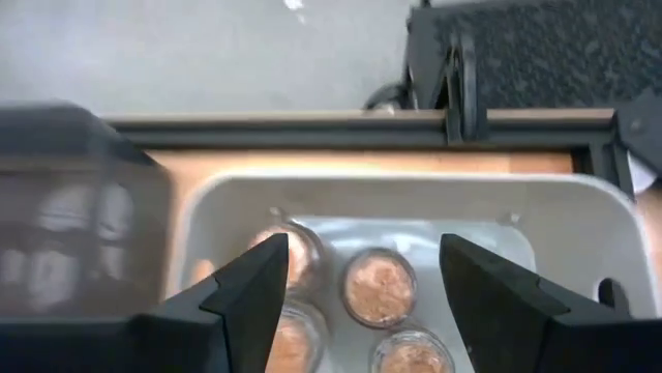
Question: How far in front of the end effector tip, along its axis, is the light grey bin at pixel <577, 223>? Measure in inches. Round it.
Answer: 2 inches.

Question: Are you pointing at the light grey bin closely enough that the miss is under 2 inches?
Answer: No.

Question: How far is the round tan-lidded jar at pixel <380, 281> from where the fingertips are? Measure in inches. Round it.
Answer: 2 inches.

